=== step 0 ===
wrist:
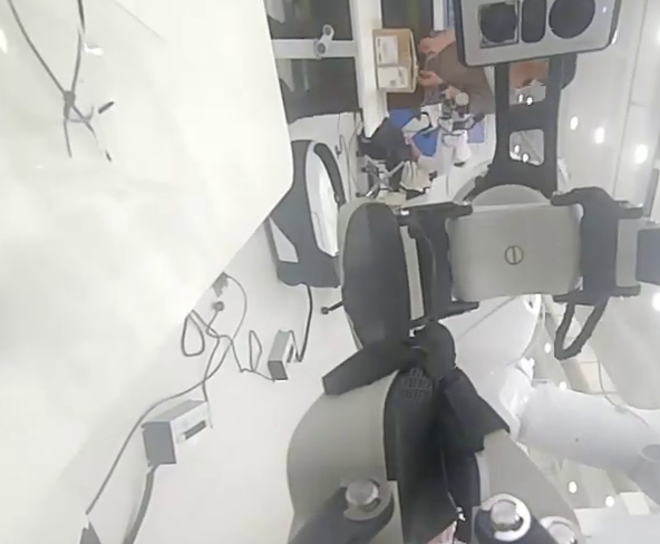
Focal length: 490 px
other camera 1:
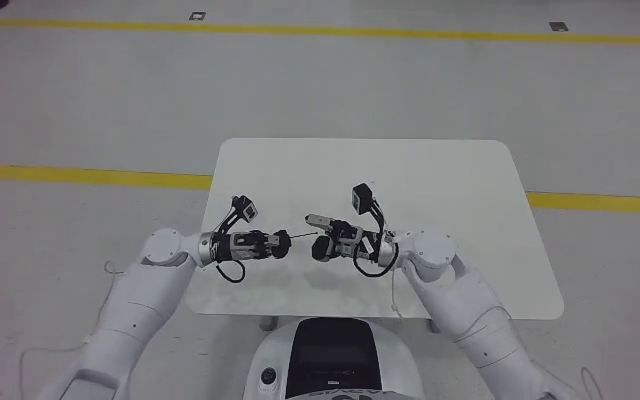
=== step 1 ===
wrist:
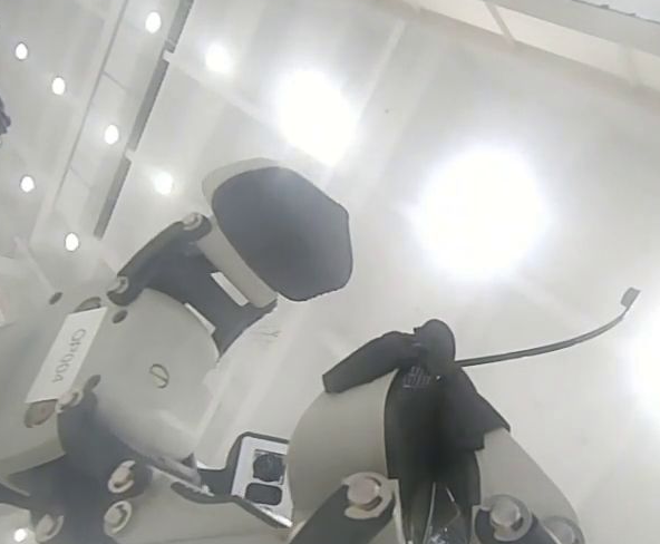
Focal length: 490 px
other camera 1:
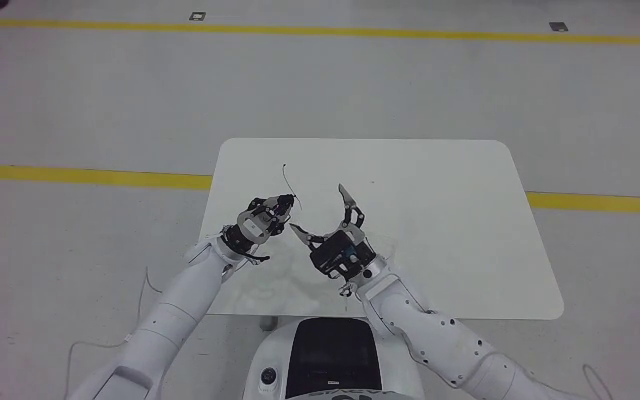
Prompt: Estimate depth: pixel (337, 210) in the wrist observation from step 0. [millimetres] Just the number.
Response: 2937

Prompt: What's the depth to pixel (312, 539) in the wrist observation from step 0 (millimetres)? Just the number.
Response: 80

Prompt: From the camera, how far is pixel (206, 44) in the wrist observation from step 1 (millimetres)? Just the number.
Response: 5653

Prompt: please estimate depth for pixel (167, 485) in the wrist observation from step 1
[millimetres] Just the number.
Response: 140

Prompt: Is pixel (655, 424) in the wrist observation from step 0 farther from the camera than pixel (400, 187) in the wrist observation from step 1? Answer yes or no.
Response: No

